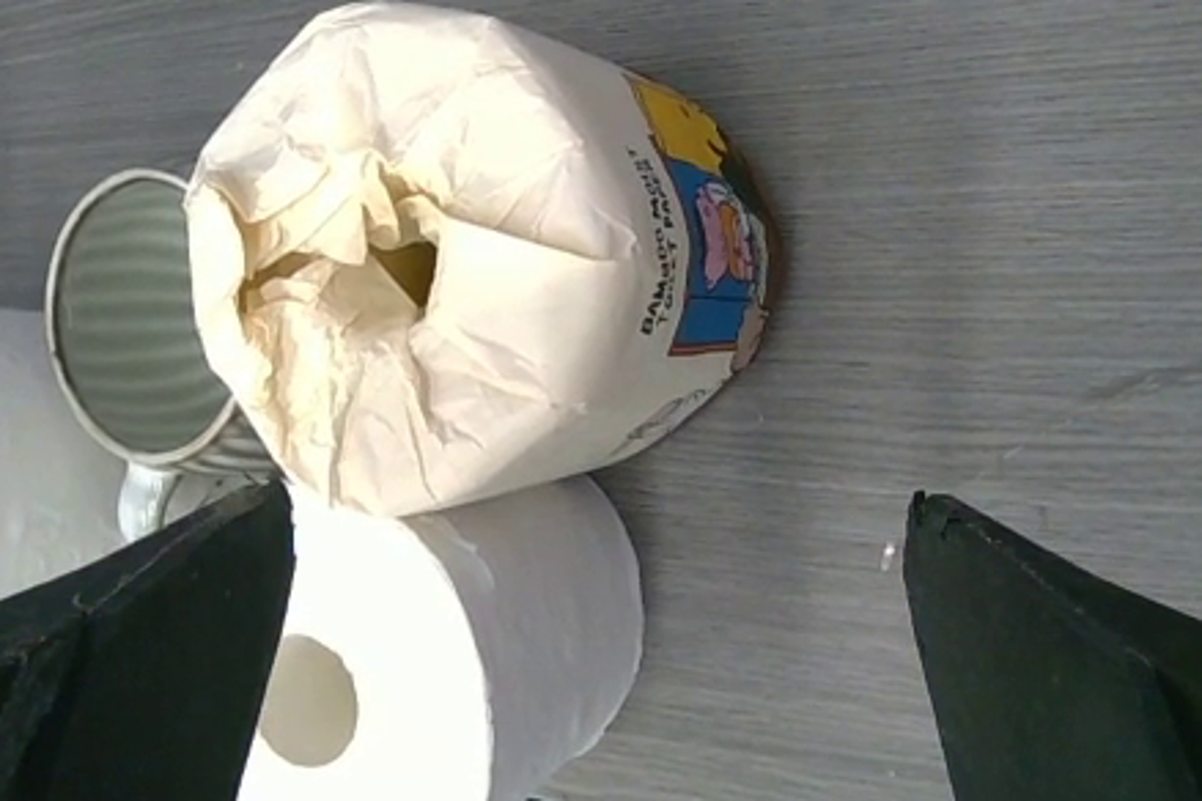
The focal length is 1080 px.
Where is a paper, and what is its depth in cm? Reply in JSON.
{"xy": [481, 248], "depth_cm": 21.6}
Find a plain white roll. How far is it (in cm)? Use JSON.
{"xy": [462, 646], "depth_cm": 25.0}
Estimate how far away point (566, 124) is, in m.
0.214
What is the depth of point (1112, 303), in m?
0.278
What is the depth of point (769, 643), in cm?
32.1
